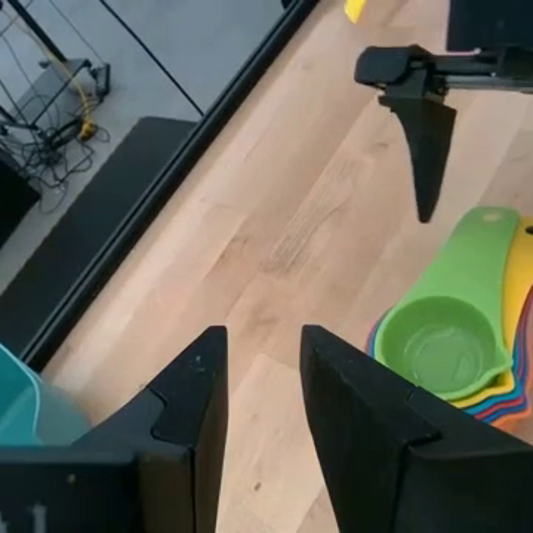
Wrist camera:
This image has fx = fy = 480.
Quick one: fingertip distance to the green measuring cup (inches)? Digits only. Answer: 7.8
